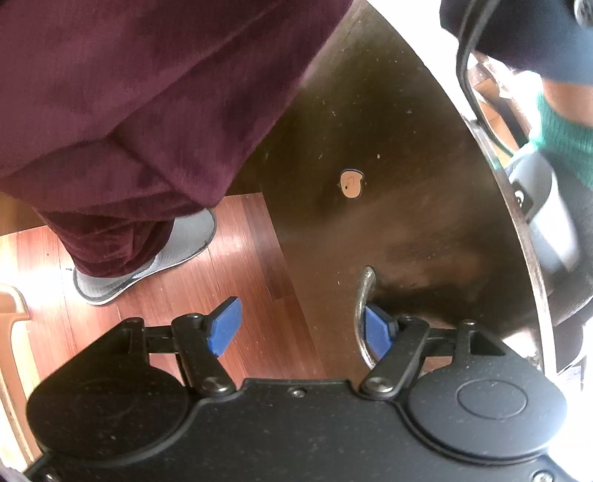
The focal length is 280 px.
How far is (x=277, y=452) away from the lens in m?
0.038

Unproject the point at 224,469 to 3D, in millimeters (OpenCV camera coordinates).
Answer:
(-13, 38, 33)

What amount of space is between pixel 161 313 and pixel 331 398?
0.438 m

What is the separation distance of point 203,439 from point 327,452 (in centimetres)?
2.3

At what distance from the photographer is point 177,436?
0.039 meters

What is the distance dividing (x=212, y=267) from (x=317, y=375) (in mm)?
291

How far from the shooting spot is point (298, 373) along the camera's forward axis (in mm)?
491

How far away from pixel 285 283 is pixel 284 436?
0.500 m

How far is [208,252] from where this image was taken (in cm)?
48.7

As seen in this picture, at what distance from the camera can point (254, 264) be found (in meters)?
0.524

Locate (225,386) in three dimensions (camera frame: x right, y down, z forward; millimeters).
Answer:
(-17, 33, 55)

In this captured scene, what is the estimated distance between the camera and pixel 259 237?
0.547m

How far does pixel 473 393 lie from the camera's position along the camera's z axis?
4.8 cm

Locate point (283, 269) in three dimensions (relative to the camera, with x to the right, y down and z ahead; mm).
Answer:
(-33, 51, 547)

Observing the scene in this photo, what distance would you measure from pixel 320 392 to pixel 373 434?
0.056 ft

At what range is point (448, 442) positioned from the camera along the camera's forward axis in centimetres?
3.5

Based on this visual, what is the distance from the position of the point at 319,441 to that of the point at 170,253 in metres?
0.432

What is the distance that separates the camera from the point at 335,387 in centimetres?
5.8
